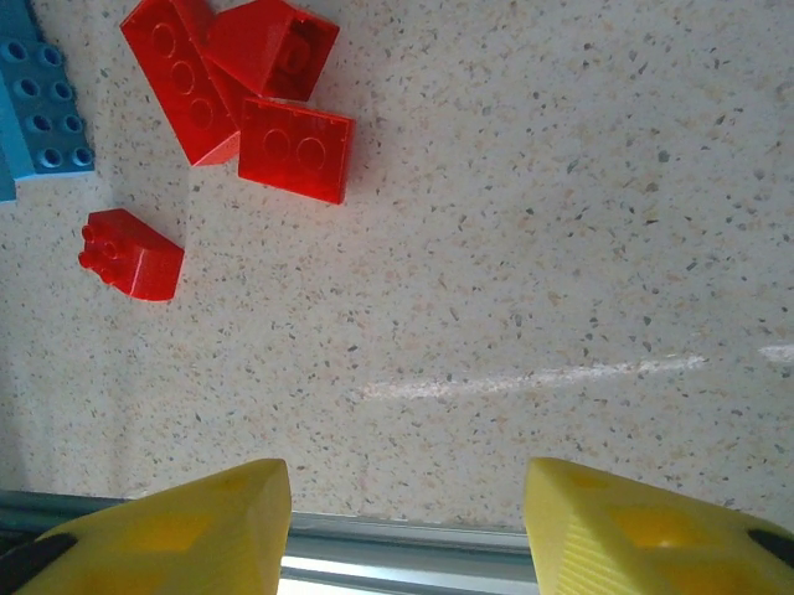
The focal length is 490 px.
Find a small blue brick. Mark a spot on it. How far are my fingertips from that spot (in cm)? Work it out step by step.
Where the fingertips would meet: pixel (406, 482), depth ≈ 9.3 cm
Small blue brick: pixel (42, 141), depth ≈ 23.7 cm
Forward = object depth - fingertip depth = 23.7 - 9.3 = 14.4 cm
Right of the fingertips ≈ -17.7 cm
Down from the fingertips ≈ -11.4 cm
Distance = sqrt(forward^2 + right^2 + down^2) = sqrt(14.4^2 + (-17.7)^2 + (-11.4)^2) = 25.5 cm
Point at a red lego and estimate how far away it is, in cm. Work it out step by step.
Location: (130, 257)
Edge pixels: (115, 285), (147, 226)
Apparent size = sqrt((147 - 115)^2 + (285 - 226)^2) = 67 px
Real size ≈ 3.5 cm
Depth = focal length * real size / apparent size = 490 * 3.5 / 67 = 25.6 cm
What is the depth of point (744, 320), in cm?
16.4
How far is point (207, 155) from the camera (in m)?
0.204
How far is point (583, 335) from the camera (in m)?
0.187
